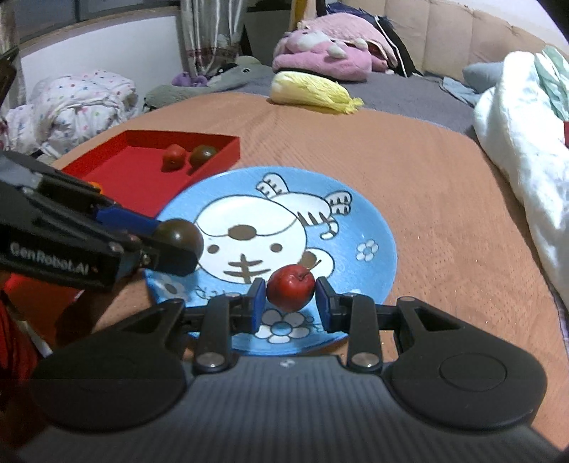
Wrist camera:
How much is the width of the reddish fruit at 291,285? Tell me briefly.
The width across the reddish fruit at 291,285 works out to 1.0 inches.
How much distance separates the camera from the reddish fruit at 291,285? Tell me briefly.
The reddish fruit at 291,285 is at a depth of 5.4 inches.
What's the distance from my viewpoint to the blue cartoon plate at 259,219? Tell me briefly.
From the viewpoint of this photo, the blue cartoon plate at 259,219 is 10.2 inches away.
